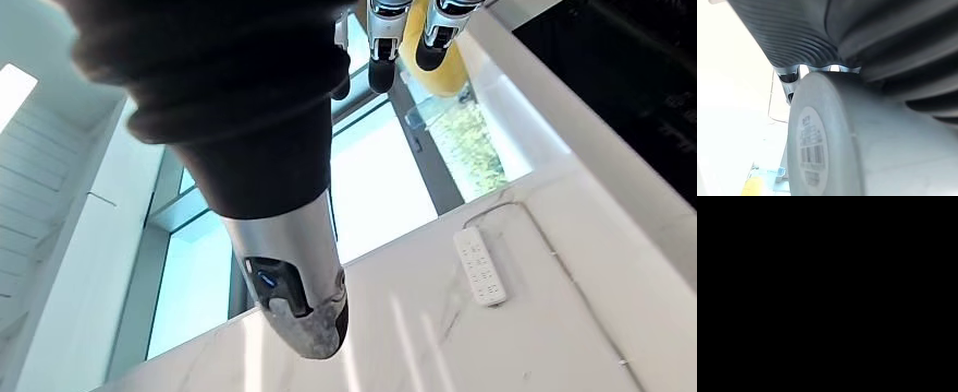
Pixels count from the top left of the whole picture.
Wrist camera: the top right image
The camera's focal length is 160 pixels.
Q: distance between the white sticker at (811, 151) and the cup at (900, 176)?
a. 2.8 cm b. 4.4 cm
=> b.
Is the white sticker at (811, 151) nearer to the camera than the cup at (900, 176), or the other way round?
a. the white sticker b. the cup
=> b.
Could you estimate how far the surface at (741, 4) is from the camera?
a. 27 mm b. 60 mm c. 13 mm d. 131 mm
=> b.
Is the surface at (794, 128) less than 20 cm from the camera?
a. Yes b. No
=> a.
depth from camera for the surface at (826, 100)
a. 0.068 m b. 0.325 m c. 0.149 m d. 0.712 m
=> a.
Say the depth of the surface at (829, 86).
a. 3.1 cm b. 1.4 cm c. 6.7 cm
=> c.
